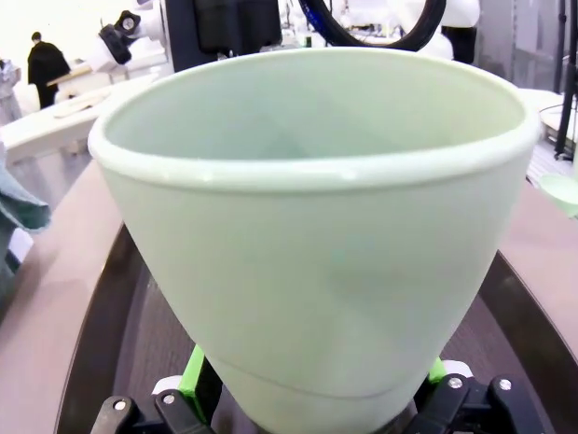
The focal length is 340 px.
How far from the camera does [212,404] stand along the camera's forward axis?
0.11 metres

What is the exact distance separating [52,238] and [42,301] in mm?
110

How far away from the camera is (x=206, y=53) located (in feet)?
0.70

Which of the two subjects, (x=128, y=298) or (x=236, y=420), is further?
(x=128, y=298)

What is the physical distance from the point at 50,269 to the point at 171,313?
0.17 meters

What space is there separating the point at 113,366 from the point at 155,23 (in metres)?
0.23

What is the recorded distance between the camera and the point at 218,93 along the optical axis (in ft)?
0.32

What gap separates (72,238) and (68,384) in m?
0.22

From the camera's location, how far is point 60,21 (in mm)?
3101

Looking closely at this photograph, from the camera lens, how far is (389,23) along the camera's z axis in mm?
2030

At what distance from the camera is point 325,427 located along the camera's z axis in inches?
3.56

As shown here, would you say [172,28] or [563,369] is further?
[172,28]

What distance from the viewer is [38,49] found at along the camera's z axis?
10.352 feet

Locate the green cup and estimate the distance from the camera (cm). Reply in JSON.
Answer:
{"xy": [315, 230], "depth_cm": 4.6}

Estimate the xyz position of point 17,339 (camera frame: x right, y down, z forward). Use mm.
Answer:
(-227, 101, 204)

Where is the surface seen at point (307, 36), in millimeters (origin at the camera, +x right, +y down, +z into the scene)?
(149, -1452, 2474)

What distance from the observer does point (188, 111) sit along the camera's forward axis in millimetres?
93

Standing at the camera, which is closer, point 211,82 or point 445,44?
point 211,82
